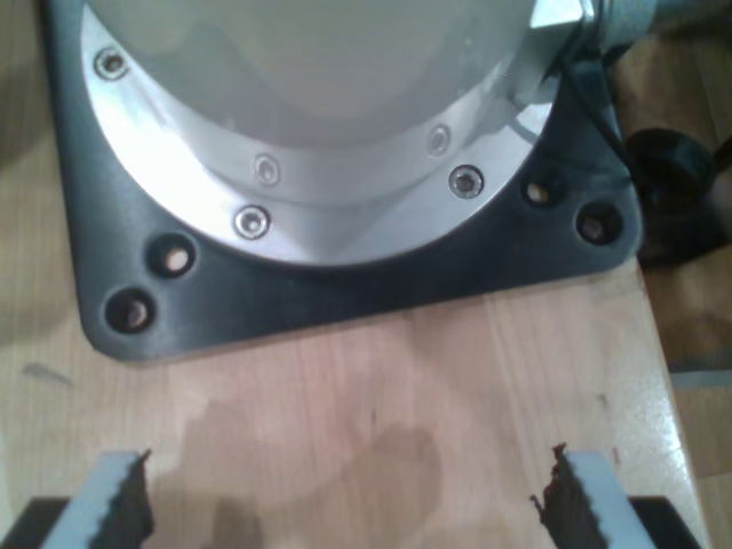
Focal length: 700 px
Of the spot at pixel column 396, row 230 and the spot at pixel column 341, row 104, the spot at pixel column 396, row 230 is lower.
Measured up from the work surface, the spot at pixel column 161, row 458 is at 0cm.
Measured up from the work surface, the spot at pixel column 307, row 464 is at 0cm.
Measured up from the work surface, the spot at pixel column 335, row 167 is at 3cm.
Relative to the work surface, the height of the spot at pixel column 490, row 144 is 2cm.
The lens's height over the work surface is 18cm.
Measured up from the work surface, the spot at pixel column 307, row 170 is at 3cm.
